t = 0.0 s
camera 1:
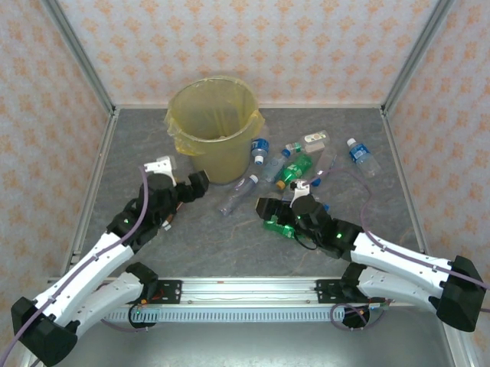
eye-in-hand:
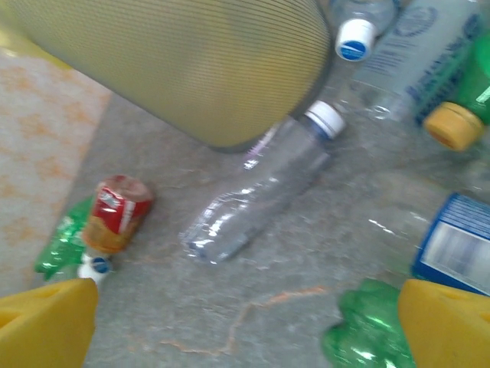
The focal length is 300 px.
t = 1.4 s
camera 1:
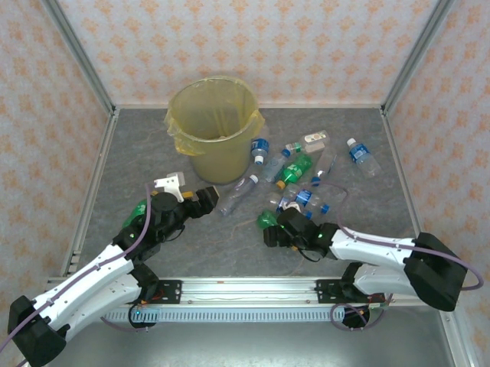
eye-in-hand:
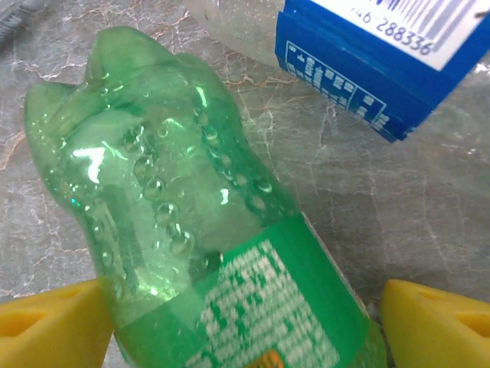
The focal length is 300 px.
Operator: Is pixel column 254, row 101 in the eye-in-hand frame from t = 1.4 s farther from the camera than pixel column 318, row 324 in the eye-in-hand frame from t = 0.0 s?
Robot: Nope.
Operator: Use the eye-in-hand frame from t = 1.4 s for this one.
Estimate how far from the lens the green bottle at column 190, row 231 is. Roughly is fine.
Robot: 7 centimetres.
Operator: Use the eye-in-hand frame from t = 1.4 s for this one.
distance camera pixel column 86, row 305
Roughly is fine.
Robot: 8 centimetres.
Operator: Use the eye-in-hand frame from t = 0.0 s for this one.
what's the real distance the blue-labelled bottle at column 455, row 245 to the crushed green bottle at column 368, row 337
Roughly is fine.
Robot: 7 centimetres.
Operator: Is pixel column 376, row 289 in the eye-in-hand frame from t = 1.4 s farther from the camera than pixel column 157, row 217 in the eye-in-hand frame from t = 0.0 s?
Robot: Nope.
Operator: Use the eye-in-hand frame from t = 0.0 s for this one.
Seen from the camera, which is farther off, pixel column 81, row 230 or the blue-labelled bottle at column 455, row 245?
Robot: Pixel column 81, row 230.
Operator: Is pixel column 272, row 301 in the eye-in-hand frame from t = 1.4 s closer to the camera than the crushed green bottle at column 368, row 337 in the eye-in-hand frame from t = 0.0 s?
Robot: Yep.
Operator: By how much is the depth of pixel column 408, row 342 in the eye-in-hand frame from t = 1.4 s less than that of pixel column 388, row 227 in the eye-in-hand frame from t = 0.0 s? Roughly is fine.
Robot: 11 centimetres.
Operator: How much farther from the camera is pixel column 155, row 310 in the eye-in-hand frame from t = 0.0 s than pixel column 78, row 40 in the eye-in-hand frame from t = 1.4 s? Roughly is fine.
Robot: 18 centimetres.
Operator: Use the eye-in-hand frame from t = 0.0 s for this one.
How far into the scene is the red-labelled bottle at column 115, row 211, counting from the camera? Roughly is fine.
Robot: 37 centimetres.
